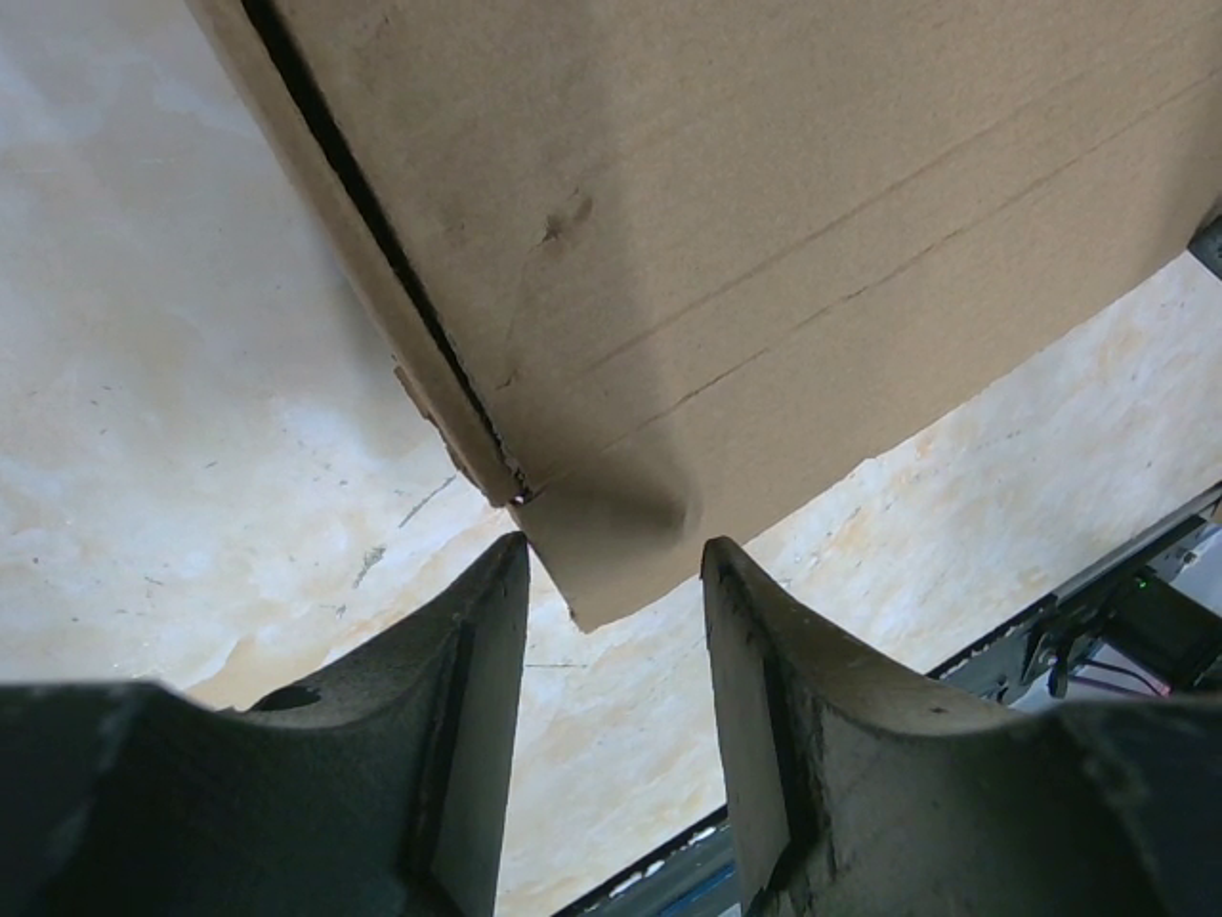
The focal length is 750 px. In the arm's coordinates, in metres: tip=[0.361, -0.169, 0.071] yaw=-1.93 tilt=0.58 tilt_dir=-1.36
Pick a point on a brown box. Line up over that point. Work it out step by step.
Brown box: at (680, 253)
Going straight down, the gripper lands at: (622, 552)
Error right in the image: about 0.010 m
Error up in the image: about 0.059 m
Image right, in the arm's axes = (cos(yaw), sin(yaw)) = (cos(-1.93), sin(-1.93)) = (-0.352, -0.936)
Image up, in the arm's axes = (-sin(yaw), cos(yaw)) = (0.936, -0.352)
Move = error right * image right + error up * image up = 0.010 * (-0.352, -0.936) + 0.059 * (0.936, -0.352) = (0.052, -0.030) m
Target = tip + move = (0.361, -0.169) + (0.052, -0.030) = (0.413, -0.199) m
Length of the move = sqrt(0.052^2 + (-0.030)^2) = 0.060 m
Lined up already (within 0.02 m)? 0.060 >= 0.02, so no
